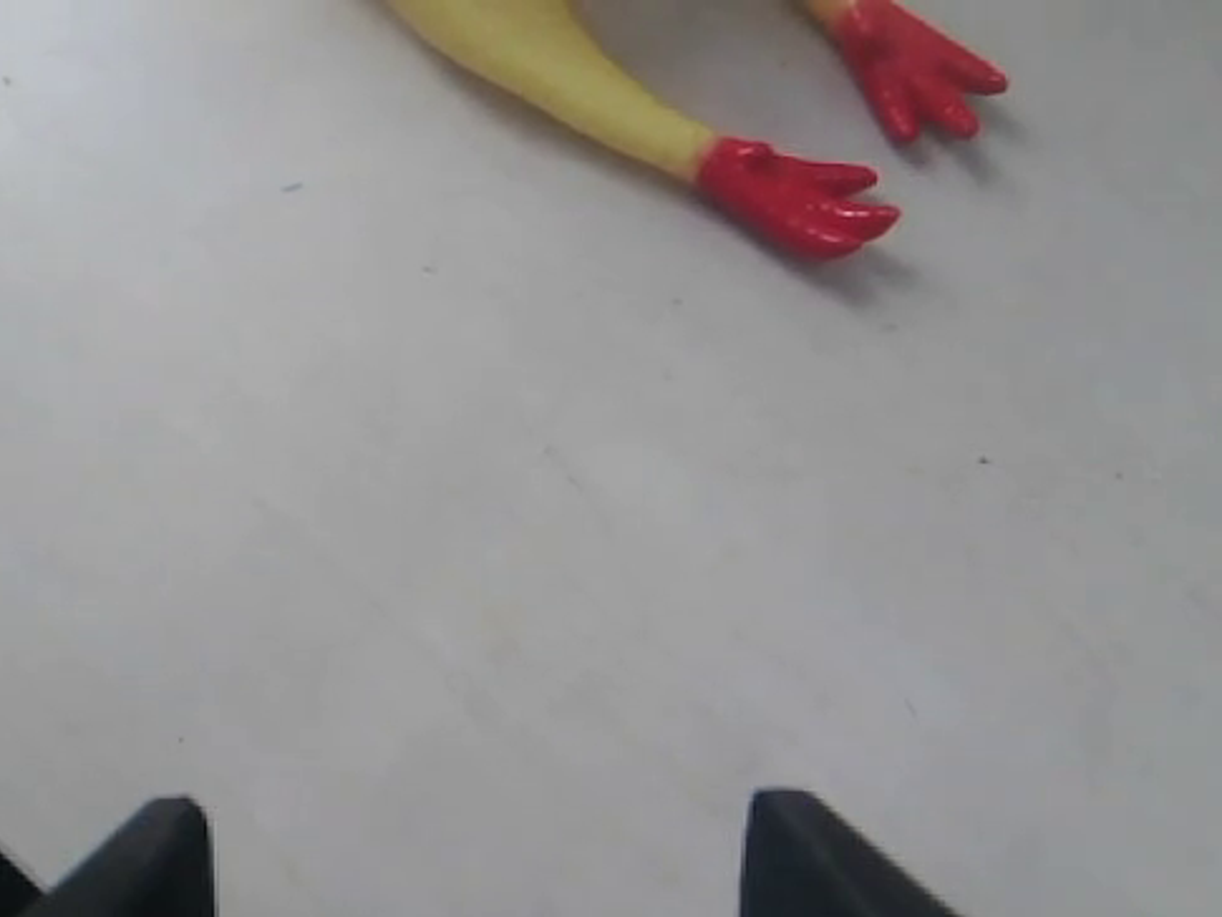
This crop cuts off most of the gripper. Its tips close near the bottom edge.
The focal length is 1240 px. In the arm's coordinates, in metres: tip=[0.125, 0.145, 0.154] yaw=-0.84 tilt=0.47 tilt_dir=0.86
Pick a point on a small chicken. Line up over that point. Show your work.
Small chicken: pixel (527, 49)
Going straight down, the gripper lands at: (507, 767)
Offset right in the picture ≈ 0.002 m
Offset up in the picture ≈ 0.171 m
Picture right, in the arm's axes = (cos(yaw), sin(yaw)) = (cos(-0.84), sin(-0.84)) = (0.667, -0.745)
Picture up, in the arm's axes = (-sin(yaw), cos(yaw)) = (0.745, 0.667)
Move = offset right × picture right + offset up × picture up = 0.002 × (0.667, -0.745) + 0.171 × (0.745, 0.667) = (0.129, 0.113) m
Goal = tip + move = (0.125, 0.145) + (0.129, 0.113) = (0.254, 0.258) m
Distance to move = √(0.129² + 0.113²) = 0.171 m
Lined up already (within 0.02 m)? 0.171 ≥ 0.02, so no
